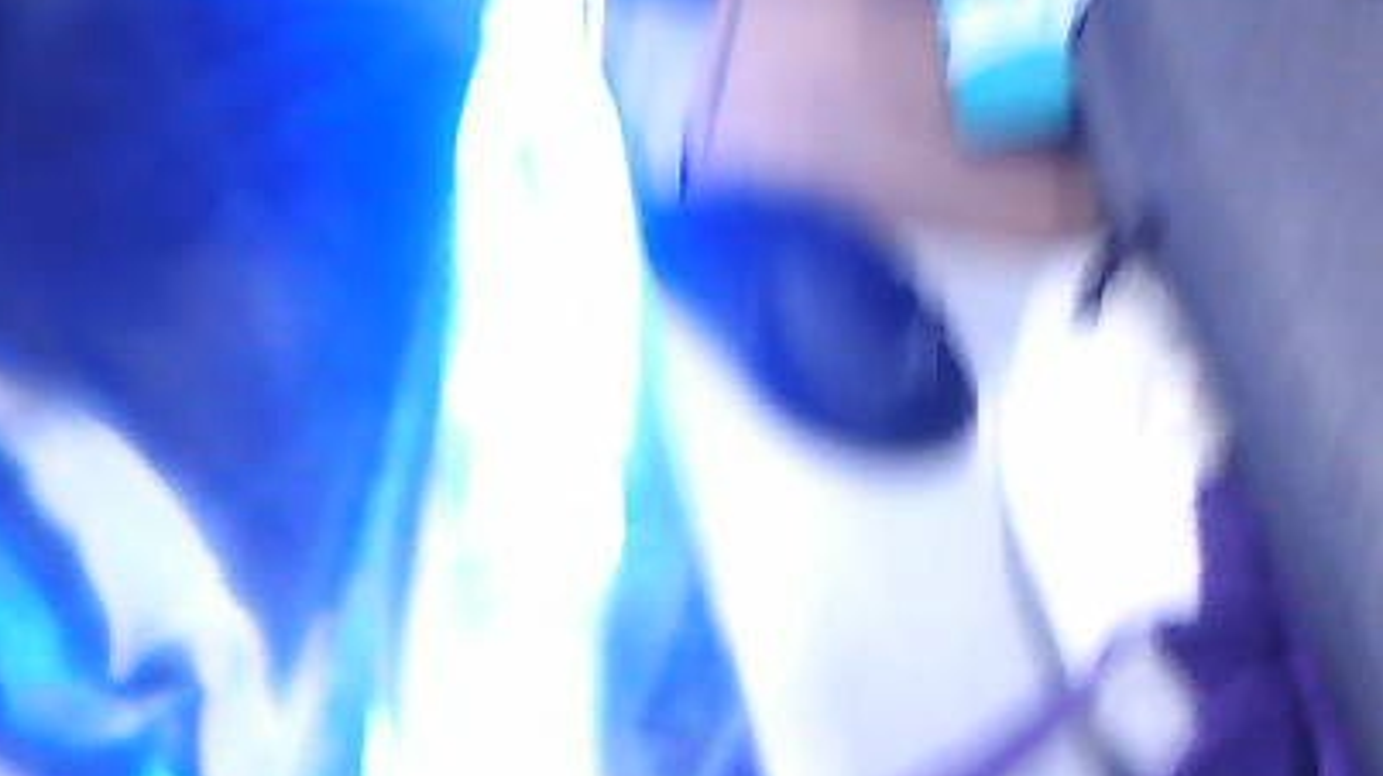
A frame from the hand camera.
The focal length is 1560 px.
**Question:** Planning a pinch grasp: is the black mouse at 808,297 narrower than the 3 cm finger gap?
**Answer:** Nope

